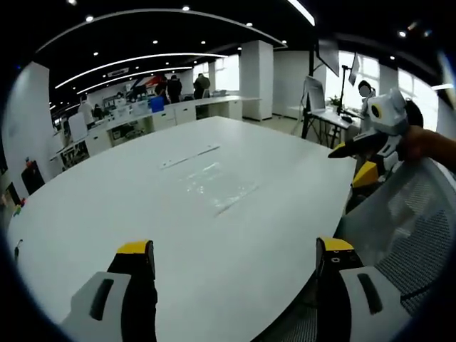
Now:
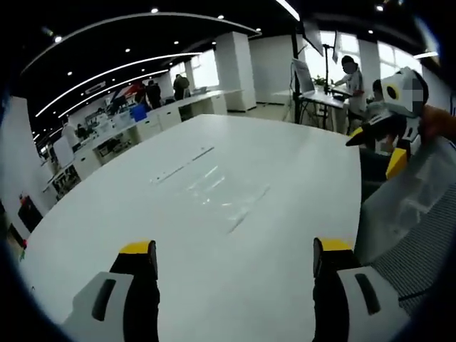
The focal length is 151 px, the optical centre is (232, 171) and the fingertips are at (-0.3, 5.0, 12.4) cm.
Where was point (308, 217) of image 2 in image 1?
[289, 217]
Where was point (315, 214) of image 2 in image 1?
[296, 215]
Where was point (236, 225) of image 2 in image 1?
[221, 211]
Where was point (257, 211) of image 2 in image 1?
[243, 204]
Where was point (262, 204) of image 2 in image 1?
[249, 199]
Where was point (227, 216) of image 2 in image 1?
[215, 204]
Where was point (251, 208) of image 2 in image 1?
[239, 200]
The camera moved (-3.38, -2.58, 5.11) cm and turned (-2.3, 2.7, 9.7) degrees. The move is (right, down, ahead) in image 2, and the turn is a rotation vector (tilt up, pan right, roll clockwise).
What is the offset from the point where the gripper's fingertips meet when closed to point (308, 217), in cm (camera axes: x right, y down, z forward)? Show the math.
Same point in image 1: (289, 217)
Lens distortion: too large to triangulate
Depth: about 29.3 cm
Right of the camera: about 17.0 cm
Down from the camera: about 10.3 cm
From the fingertips = (right, down, depth) - fingertips = (17.0, 10.3, 29.3) - (-0.3, 5.0, 12.4) = (17.3, 5.3, 16.9) cm
Between the fingers? no
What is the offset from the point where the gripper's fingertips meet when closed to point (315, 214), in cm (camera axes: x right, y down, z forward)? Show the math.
Same point in image 1: (296, 215)
Lens distortion: too large to triangulate
Depth: about 29.5 cm
Right of the camera: about 19.0 cm
Down from the camera: about 9.7 cm
From the fingertips = (right, down, depth) - fingertips = (19.0, 9.7, 29.5) - (-0.3, 5.0, 12.4) = (19.3, 4.7, 17.1) cm
Between the fingers? no
